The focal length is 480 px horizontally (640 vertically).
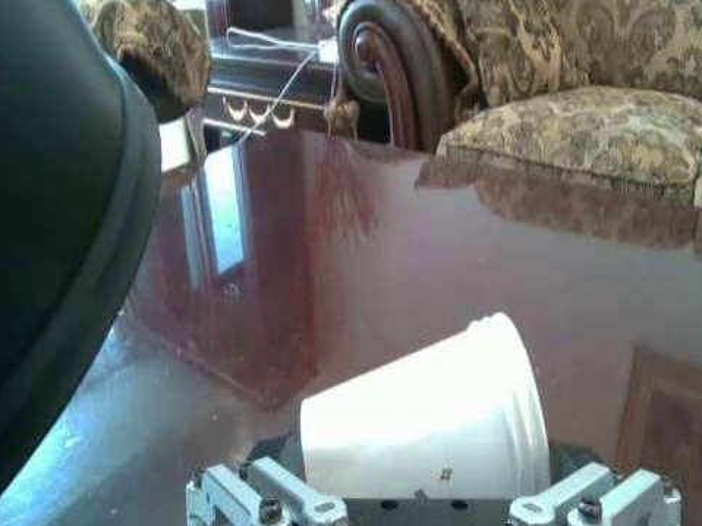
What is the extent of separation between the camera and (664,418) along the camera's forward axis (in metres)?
0.289

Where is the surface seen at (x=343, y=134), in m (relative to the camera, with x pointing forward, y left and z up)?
(1.379, 0.019, 0.275)

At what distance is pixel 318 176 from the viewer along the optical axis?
677mm

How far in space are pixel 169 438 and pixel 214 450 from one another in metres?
0.033

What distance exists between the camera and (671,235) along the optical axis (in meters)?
0.491

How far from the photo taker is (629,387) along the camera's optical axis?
0.314 metres

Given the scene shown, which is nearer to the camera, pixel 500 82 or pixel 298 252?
pixel 298 252

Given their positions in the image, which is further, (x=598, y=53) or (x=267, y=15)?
(x=267, y=15)

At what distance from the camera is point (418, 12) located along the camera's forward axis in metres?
1.149

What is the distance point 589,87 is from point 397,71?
1.898 feet

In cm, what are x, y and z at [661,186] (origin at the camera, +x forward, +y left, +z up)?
(84.0, -57.5, 10.7)

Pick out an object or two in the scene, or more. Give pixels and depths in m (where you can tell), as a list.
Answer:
- glossy table (501, 265): 0.460 m
- paper cup (428, 421)

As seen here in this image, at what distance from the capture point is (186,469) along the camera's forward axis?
0.940ft

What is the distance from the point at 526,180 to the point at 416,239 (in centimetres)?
21.3

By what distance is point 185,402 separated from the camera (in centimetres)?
33.4

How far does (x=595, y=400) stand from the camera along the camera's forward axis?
306mm

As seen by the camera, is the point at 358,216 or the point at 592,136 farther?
the point at 592,136

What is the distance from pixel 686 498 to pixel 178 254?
463 millimetres
